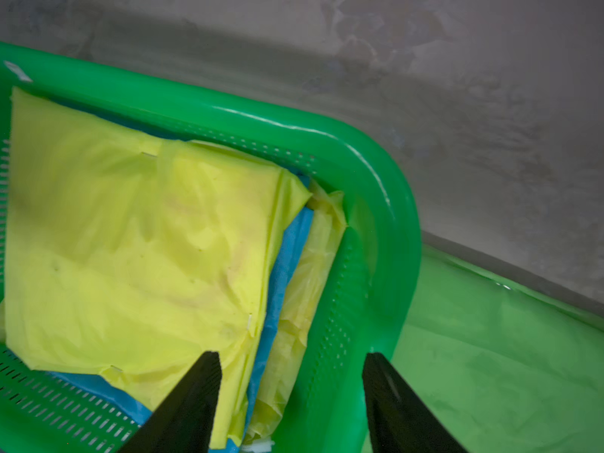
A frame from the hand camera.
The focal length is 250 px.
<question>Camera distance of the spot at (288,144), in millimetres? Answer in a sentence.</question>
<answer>In camera coordinates, the spot at (288,144) has a depth of 140 millimetres.</answer>
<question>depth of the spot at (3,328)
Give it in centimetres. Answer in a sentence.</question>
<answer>From the viewpoint of this photo, the spot at (3,328) is 22.8 centimetres away.</answer>
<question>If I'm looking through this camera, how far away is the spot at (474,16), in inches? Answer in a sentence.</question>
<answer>Seen from the camera, the spot at (474,16) lies at a depth of 7.8 inches.</answer>
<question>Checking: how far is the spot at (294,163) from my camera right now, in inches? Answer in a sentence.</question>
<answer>Measured from the camera, the spot at (294,163) is 6.6 inches away.</answer>
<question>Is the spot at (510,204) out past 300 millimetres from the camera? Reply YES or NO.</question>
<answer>NO</answer>
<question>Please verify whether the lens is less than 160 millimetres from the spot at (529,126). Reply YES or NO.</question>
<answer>NO</answer>
